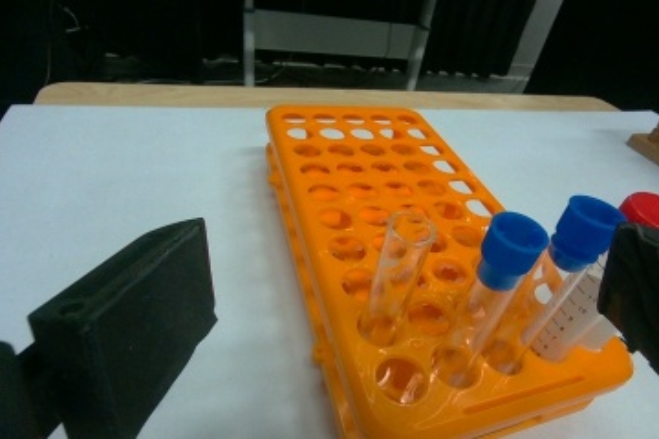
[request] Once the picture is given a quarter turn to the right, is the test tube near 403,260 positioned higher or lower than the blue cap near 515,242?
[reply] higher
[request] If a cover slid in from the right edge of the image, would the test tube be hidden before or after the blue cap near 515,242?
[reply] after
